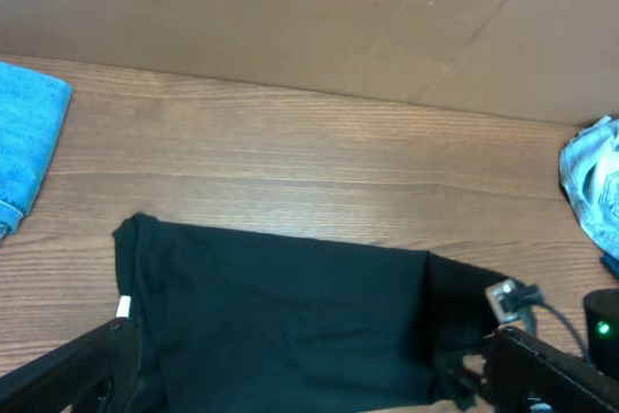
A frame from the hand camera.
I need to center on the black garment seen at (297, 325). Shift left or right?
left
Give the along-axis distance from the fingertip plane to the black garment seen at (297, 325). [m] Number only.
0.307
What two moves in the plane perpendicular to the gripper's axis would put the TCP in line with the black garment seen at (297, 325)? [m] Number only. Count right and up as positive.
(-0.027, -0.288)
